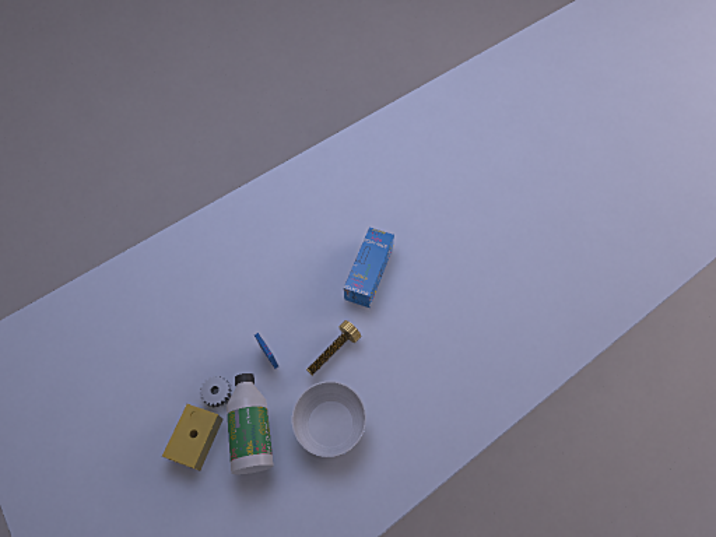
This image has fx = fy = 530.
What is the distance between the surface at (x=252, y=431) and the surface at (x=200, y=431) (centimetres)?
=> 8.7
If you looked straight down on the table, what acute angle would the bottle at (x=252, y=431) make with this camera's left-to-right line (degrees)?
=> 79
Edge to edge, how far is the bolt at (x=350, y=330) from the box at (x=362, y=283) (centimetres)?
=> 4.5
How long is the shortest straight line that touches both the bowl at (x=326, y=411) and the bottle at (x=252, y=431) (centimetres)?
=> 3.6
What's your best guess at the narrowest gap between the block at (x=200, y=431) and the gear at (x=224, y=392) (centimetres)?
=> 1.1
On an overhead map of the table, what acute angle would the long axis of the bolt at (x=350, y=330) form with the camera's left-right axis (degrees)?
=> 47
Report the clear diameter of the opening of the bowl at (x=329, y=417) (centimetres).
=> 10.7
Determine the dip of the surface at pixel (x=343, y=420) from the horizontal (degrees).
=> 0
